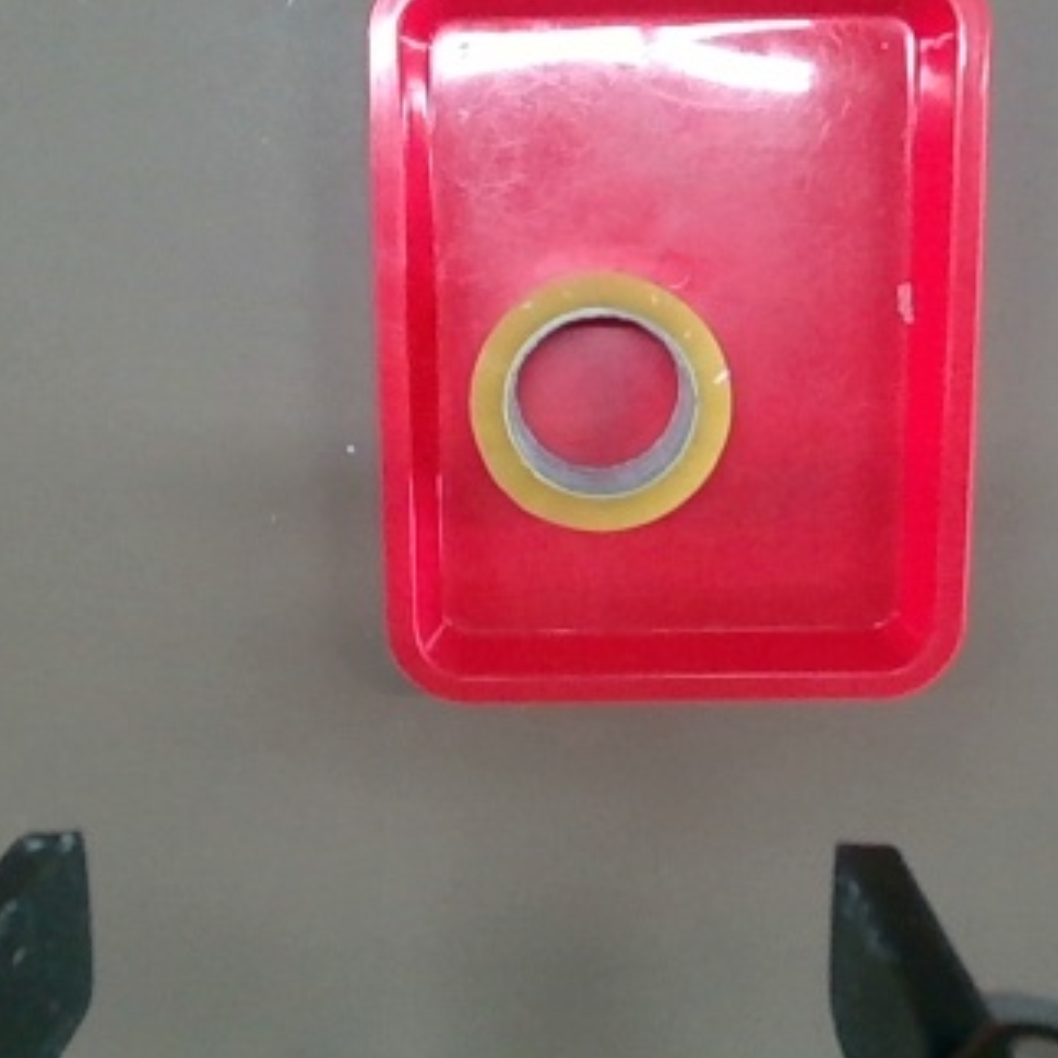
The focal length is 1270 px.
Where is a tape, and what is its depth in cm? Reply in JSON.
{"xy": [614, 499], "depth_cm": 54.8}
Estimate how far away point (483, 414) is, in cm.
54.4
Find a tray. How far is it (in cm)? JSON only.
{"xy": [679, 145], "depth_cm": 57.2}
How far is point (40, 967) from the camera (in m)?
0.137
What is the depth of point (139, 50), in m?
0.566
